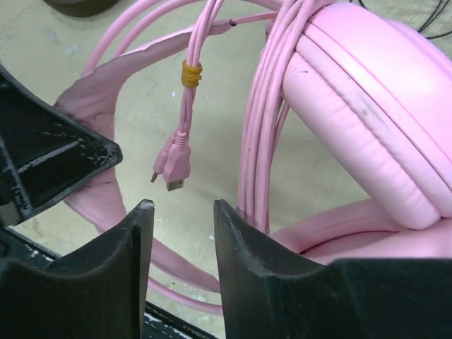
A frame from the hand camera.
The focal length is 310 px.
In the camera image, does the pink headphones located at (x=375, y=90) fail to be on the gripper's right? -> no
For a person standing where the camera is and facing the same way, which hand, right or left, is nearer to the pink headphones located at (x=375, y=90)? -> right
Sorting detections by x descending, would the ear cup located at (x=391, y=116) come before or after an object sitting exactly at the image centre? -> before
